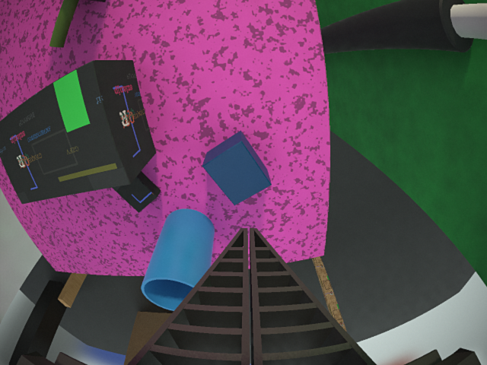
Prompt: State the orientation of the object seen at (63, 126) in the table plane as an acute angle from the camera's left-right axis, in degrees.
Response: 8 deg

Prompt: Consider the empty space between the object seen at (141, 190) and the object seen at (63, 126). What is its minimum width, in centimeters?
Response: 0.4 centimetres

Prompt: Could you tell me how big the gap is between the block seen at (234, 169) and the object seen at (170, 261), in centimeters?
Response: 5.6 centimetres

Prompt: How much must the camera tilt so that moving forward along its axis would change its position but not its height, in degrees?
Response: 61 deg

